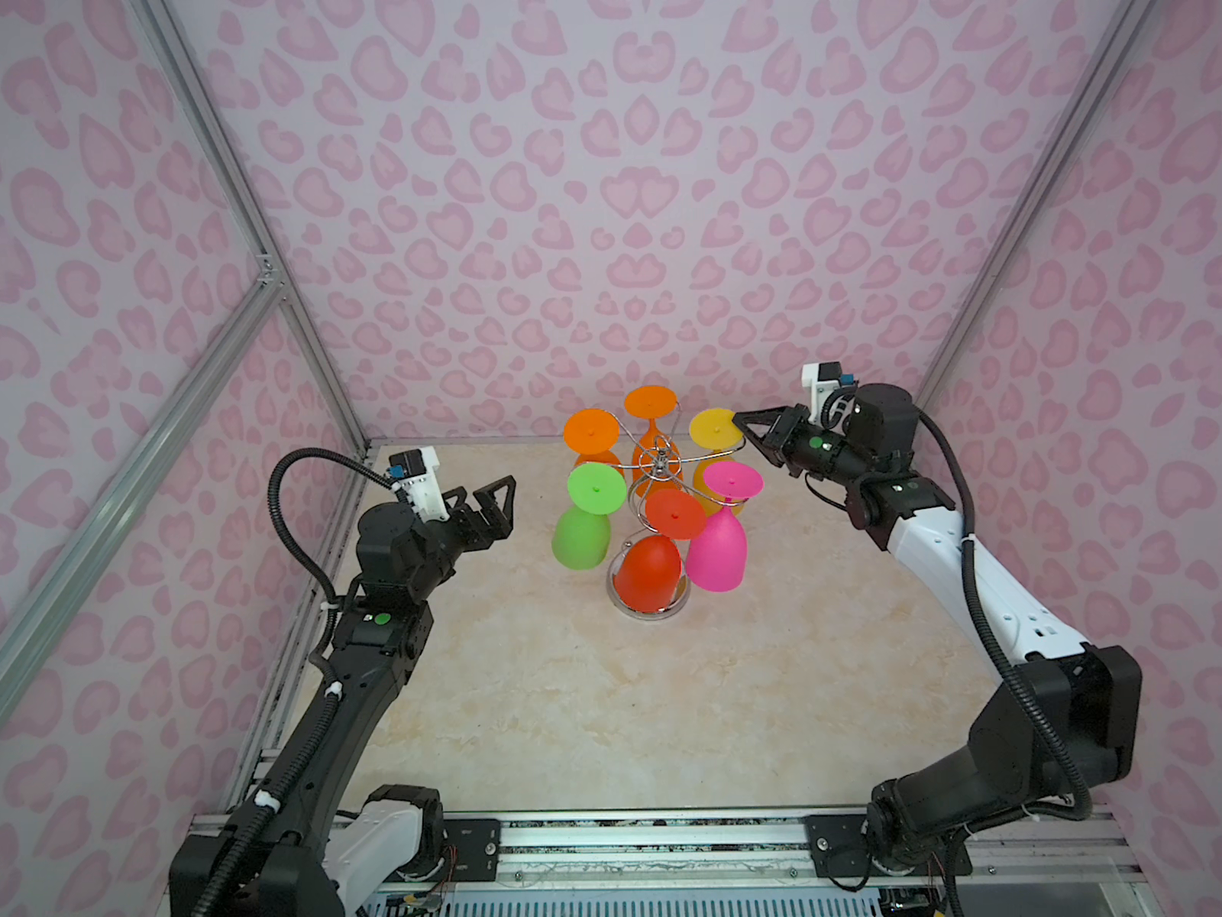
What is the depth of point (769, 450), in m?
0.706
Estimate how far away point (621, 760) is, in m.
0.824
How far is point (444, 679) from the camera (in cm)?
90.5
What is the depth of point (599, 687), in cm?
89.0
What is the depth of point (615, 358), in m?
1.115
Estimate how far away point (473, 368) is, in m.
1.125
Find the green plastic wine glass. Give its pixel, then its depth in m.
(596, 490), 0.713 m
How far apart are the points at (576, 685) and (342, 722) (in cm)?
46.4
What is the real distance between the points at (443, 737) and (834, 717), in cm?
58.8
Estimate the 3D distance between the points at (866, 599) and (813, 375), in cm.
46.1
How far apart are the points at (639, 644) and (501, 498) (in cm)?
40.6
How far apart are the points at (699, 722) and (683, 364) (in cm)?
65.1
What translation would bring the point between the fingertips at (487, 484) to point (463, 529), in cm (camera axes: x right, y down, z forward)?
-1.2, 5.4, -8.7
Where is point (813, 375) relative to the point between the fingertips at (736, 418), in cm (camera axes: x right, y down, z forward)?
8.8, -4.9, -4.9
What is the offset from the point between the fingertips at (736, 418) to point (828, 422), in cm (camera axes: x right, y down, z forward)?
9.0, 1.7, -9.2
